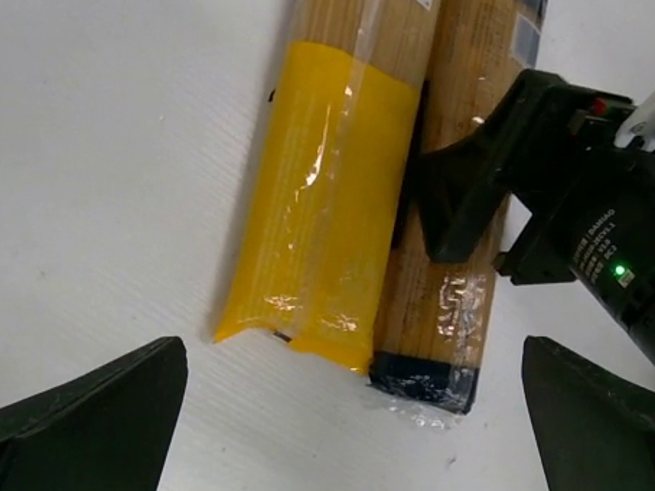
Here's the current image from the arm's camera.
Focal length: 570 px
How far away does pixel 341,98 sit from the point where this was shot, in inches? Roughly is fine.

12

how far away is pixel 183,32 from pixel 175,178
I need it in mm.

72

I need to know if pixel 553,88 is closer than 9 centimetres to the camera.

No

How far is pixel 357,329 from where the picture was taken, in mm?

307

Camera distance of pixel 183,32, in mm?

290

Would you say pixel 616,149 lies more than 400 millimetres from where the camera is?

No

